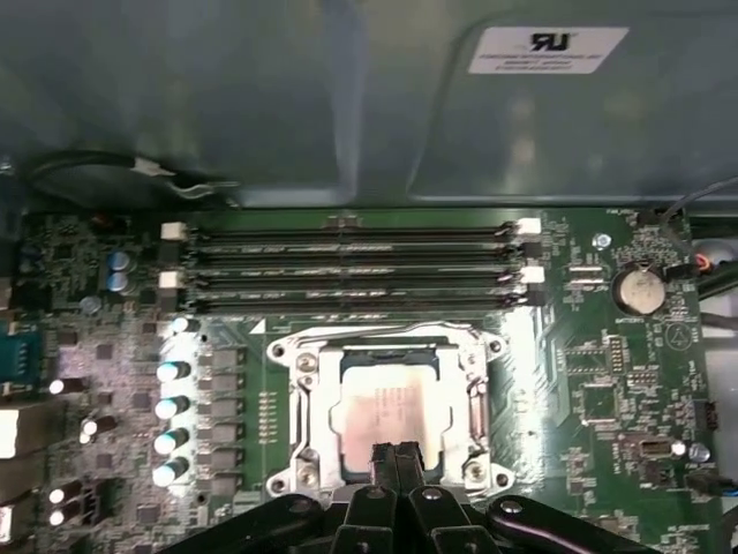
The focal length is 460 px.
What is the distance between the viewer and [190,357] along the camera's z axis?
19.7 centimetres

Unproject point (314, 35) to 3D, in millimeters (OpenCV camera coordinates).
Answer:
(-11, -53, 97)

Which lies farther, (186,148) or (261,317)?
(261,317)

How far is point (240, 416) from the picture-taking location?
0.194 metres

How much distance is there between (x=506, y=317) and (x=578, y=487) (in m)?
0.078

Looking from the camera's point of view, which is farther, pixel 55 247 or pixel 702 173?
pixel 55 247

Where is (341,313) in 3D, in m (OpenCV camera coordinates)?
(-0.011, 0.013, 0.200)

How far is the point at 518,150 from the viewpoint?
15.4 cm

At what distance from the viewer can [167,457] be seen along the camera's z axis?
0.191 m

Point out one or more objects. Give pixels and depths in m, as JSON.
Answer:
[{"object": "green motherboard", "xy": [600, 404], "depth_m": 0.200}, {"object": "flat silver-grey square cpu", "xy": [386, 406], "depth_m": 0.189}]

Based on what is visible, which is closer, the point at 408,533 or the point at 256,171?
the point at 408,533

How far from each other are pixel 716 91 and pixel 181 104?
144 millimetres

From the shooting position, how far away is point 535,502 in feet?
0.357

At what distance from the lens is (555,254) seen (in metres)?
0.208

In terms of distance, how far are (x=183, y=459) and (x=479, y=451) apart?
0.124 meters

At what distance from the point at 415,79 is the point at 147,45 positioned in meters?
0.062

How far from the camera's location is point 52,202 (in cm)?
17.0

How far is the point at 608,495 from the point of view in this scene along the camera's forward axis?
7.67 inches
